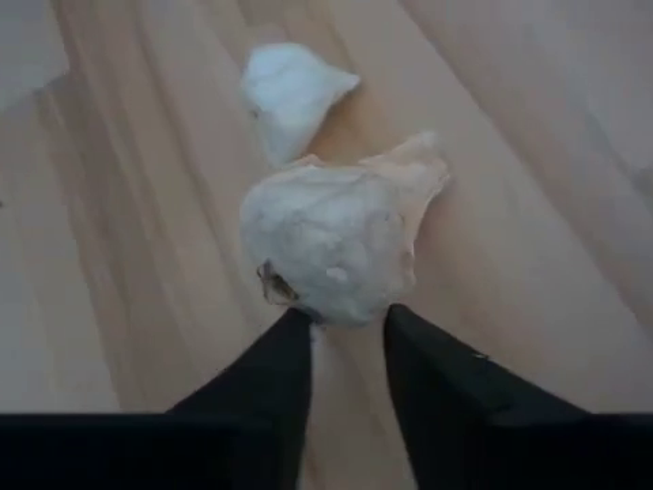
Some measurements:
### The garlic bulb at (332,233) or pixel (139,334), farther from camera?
pixel (139,334)

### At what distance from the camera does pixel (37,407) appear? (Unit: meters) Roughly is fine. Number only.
0.14

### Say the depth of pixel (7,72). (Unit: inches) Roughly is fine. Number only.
7

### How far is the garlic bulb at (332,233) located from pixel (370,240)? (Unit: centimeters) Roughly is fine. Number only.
1

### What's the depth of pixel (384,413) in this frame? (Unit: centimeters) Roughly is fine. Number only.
12

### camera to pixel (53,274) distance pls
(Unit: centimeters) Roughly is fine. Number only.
16

